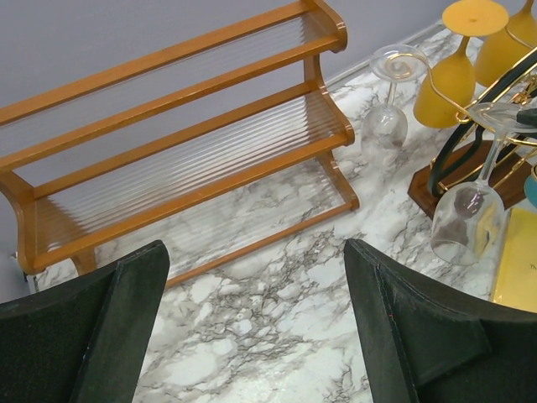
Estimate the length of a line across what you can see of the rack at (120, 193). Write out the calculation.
Real span ≈ 48.7 cm
Opposite edges: (18, 221), (335, 105)
Apparent span = √((335 - 18)² + (221 - 105)²) = 338 px
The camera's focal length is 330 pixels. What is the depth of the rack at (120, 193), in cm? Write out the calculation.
Distance = focal length · real span / apparent span = 330 · 48.7 / 338 = 47.5 cm
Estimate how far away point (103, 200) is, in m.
0.50
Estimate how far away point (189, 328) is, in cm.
52.9
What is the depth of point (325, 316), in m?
0.51
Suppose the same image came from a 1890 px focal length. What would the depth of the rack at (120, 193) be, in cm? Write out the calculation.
Distance = focal length · real span / apparent span = 1890 · 48.7 / 338 = 272.3 cm
